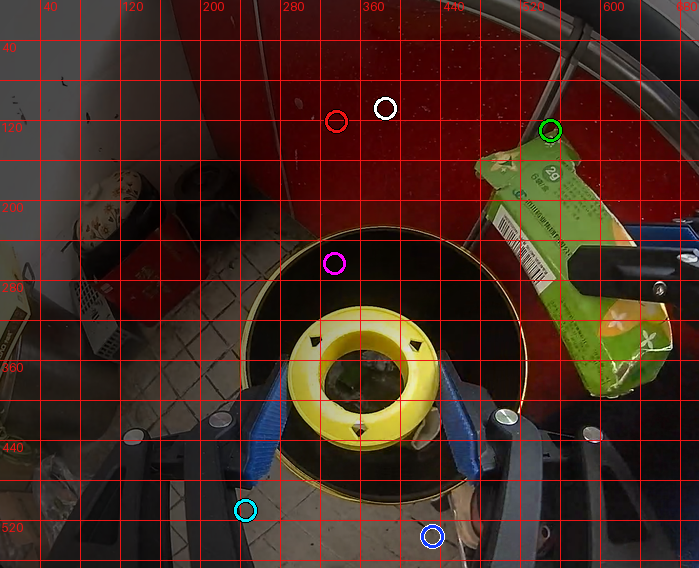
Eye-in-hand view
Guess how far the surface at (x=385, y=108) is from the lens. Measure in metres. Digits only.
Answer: 0.296
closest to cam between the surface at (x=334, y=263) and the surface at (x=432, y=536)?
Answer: surface at (x=334, y=263)
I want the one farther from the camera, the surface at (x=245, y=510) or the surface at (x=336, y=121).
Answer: surface at (x=245, y=510)
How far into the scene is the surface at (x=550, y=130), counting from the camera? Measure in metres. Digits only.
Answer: 0.182
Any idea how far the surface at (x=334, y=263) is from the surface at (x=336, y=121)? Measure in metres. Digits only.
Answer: 0.204
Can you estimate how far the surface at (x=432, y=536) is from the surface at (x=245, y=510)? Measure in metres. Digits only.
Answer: 0.449
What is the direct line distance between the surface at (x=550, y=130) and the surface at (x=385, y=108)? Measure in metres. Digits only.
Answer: 0.180
